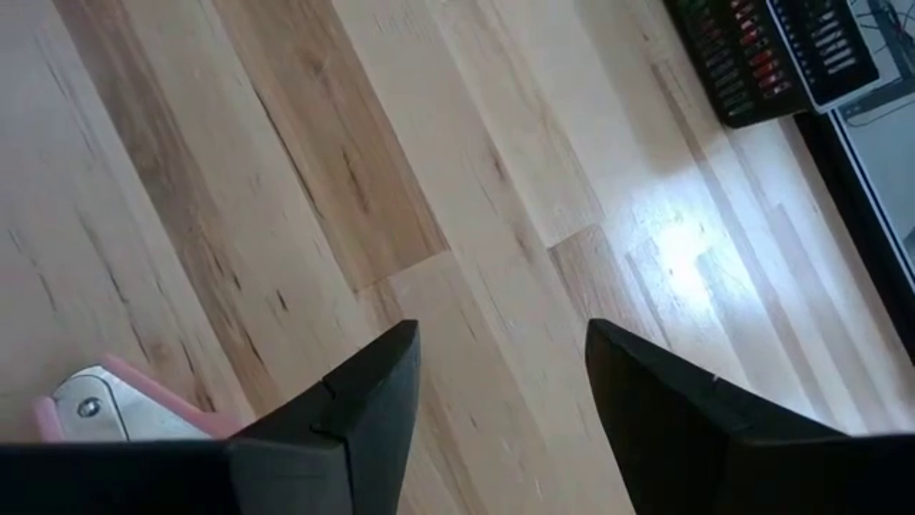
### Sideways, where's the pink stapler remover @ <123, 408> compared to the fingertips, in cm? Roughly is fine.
10 cm to the left

